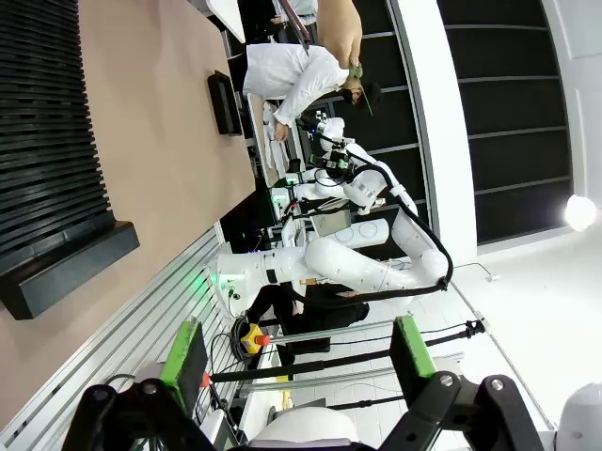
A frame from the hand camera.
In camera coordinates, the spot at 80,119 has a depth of 30.4cm.
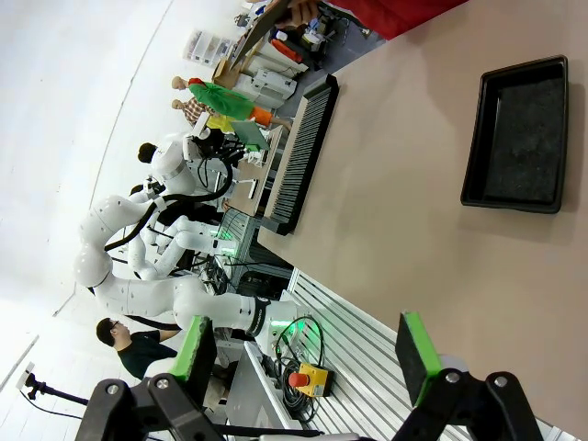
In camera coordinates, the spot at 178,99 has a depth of 443.5cm.
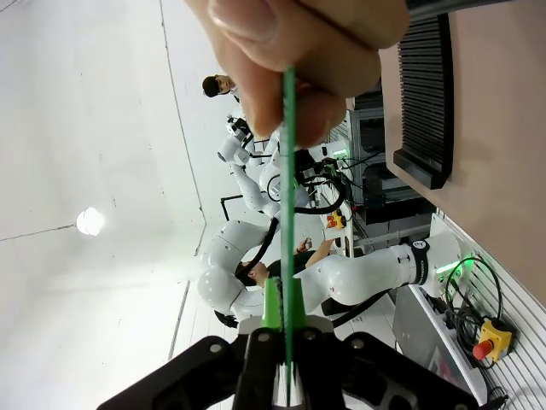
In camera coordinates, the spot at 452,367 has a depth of 70.7cm.
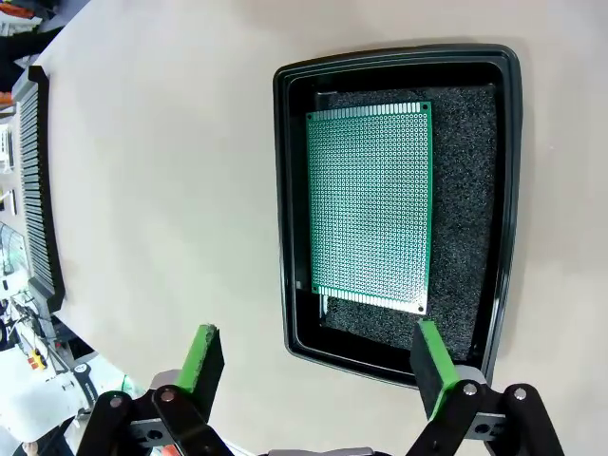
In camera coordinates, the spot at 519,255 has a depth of 16.6cm.
